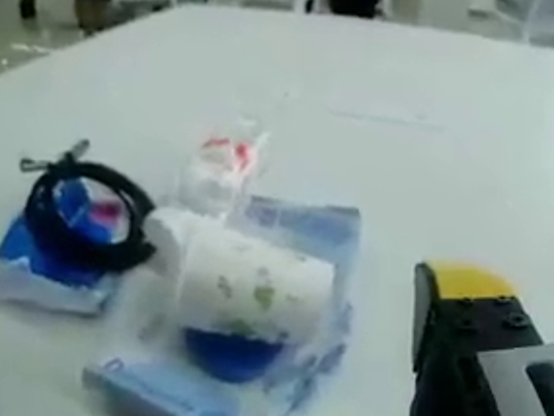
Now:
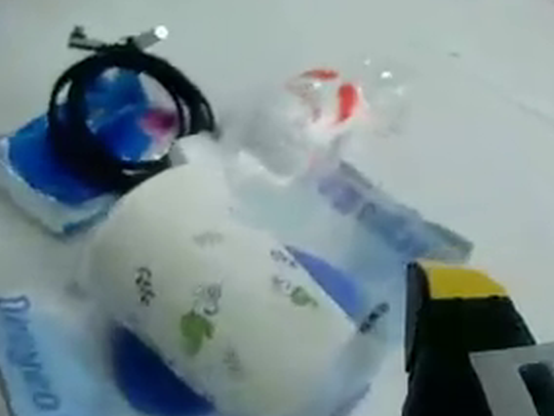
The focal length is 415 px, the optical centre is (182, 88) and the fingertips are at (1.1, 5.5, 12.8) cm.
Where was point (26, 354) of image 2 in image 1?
[149, 388]
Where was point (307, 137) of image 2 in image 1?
[228, 186]
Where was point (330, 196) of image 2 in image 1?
[256, 218]
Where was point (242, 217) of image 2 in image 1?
[246, 236]
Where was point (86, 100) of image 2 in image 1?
[58, 211]
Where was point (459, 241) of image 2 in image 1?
[349, 210]
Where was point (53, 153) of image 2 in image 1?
[58, 257]
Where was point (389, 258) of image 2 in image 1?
[313, 237]
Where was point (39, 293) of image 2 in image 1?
[122, 350]
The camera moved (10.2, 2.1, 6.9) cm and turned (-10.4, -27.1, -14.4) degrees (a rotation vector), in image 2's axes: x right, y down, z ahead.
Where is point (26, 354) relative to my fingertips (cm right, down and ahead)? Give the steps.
Same point in image 1: (149, 388)
Lens distortion: large, but it mostly cancels out here
With the camera's turn undone = (149, 388) rotated by (10.4, 27.1, 14.4) degrees = (282, 301)
Shift in x = 282 - 26 = 256 px
Pixels from centre = 282 - 182 = 100 px
Depth = (focal length * move right - pixels from centre * move ahead) / shift = (415 * 10.2 - 100 * 6.9) / 256 = (4233 - 690) / 256 = 3543 / 256 = 13.8 cm
Right of the camera ~ -6.5 cm
Down from the camera ~ 11.1 cm
From the fingertips = (right, down, depth) - fingertips = (-6.5, 11.1, 13.8) - (1.1, 5.5, 12.8) = (-7.6, 5.6, 1.0) cm
If I closed now, would that point be between the fingertips? no
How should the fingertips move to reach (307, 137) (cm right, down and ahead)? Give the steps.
Same point in image 1: (228, 186)
Lens distortion: small
With the camera's turn undone = (228, 186) rotated by (10.4, 27.1, 14.4) degrees = (426, 155)
Shift in x = 426 - 307 = 119 px
Pixels from centre = 426 - 182 = 244 px
Depth = (focal length * move right - pixels from centre * move ahead) / shift = (415 * 10.2 - 244 * 6.9) / 119 = (4233 - 1683.6) / 119 = 2549.4 / 119 = 21.4 cm
Right of the camera ~ 6.7 cm
Down from the camera ~ 2.6 cm
From the fingertips = (right, down, depth) - fingertips = (6.7, 2.6, 21.4) - (1.1, 5.5, 12.8) = (5.6, -2.9, 8.6) cm
If I closed now, would that point be between the fingertips? no
